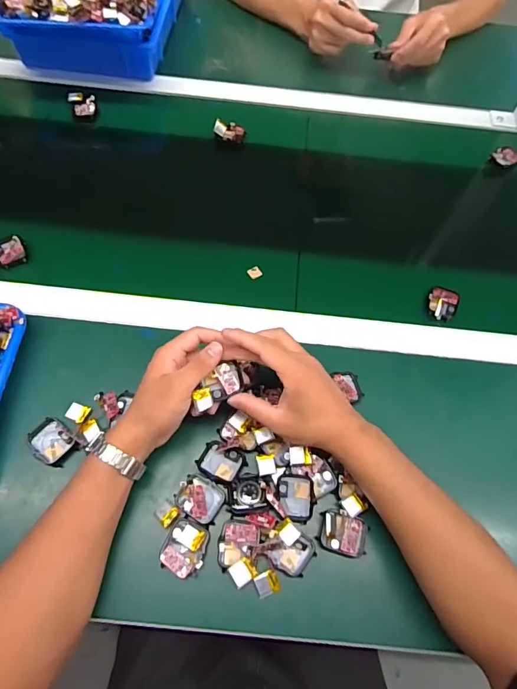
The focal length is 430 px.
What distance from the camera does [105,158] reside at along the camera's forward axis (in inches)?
47.33

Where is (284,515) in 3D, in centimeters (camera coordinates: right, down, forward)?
(2.5, 16.6, 41.4)

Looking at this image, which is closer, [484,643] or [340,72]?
[484,643]

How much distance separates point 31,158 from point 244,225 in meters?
0.721

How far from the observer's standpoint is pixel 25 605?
0.328m

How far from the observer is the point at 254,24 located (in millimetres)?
788

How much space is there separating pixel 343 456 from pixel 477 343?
261 mm

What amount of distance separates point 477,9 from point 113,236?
785 millimetres

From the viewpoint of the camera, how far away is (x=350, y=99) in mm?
771

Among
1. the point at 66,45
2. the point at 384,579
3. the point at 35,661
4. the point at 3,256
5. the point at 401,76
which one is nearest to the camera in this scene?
the point at 35,661

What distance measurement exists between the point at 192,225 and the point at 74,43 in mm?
700

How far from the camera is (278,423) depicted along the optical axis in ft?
1.306

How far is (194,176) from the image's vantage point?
125.5 centimetres

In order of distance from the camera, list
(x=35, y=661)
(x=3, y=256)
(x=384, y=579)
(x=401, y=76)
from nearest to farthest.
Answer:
1. (x=35, y=661)
2. (x=384, y=579)
3. (x=3, y=256)
4. (x=401, y=76)

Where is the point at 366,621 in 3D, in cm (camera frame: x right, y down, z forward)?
(9.9, 25.5, 39.3)

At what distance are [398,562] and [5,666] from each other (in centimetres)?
33.1

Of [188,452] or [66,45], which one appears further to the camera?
[66,45]

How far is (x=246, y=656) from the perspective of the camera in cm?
53.1

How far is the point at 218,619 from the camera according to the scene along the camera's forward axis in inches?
15.15

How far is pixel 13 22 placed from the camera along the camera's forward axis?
1.973 feet

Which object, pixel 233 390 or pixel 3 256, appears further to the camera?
pixel 3 256

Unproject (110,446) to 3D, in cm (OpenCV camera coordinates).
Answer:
(-13.4, 9.3, 38.6)

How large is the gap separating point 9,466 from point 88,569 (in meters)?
0.146
